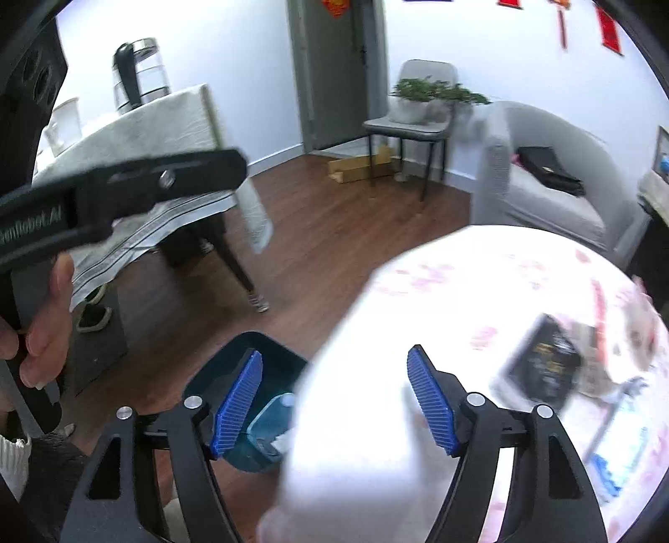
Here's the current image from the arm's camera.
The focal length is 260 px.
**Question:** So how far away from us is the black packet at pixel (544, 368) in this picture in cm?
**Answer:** 11.5 cm

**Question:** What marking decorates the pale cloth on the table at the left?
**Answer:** Dark stripes along its edge

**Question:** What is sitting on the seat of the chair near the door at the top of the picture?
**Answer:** Green plants in a pale pot are sitting on it.

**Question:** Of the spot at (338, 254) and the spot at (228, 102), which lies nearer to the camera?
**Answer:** the spot at (338, 254)

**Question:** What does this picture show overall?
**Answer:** A gripper with two blue-padded fingers is held over a room with a wooden floor, cloth-covered tables, a grey armchair, and a chair holding potted plants.

